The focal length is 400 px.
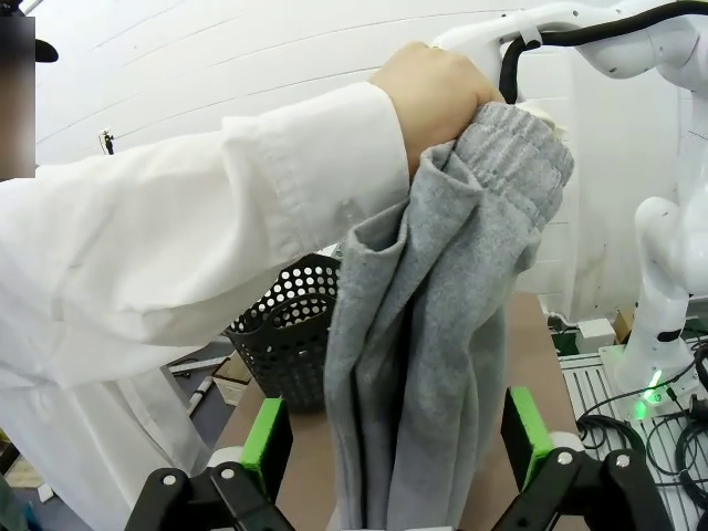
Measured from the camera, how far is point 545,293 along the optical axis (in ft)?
5.99

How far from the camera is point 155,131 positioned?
1853 millimetres

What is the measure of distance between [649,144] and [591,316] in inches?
36.36

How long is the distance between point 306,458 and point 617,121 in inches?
68.83

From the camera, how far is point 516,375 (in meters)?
0.65

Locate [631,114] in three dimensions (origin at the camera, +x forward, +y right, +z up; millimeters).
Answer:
(1352, 1220, 683)

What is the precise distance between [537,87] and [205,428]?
2253mm

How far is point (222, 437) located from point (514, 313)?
2.067 feet

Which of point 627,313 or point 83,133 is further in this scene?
point 83,133

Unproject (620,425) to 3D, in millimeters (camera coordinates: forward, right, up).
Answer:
(617, 524, -303)

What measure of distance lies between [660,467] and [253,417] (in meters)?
0.77

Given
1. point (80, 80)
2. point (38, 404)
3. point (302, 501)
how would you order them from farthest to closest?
point (80, 80) → point (302, 501) → point (38, 404)

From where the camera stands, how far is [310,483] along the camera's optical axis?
52.2cm

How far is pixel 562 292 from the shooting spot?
1.80 m

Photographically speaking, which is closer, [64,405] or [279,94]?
[64,405]

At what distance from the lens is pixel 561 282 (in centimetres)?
177.9

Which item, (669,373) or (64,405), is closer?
(64,405)

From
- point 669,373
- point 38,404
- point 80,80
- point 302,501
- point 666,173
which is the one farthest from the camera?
point 80,80

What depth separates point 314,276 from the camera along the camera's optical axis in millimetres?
751

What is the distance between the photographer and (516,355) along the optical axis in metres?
0.69

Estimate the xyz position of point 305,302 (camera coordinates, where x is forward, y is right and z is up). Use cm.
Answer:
(75.6, -8.8, -6.1)

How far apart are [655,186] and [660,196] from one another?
62mm

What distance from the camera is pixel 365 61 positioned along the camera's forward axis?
1.56m
